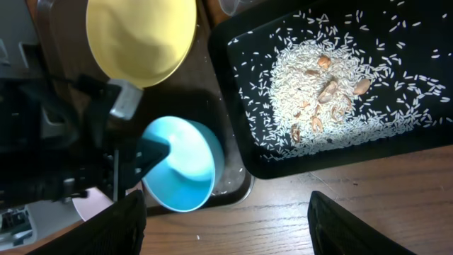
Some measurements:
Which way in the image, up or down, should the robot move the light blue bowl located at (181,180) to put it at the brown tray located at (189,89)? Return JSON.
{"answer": "up"}
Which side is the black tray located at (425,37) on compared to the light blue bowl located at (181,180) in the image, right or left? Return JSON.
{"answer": "right"}
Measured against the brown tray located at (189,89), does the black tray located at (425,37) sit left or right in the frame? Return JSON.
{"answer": "right"}
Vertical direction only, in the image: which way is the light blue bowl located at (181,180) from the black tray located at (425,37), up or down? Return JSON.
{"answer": "down"}
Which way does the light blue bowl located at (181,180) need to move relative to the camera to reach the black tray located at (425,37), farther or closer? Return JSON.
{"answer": "closer"}
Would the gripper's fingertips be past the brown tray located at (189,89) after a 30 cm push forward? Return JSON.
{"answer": true}
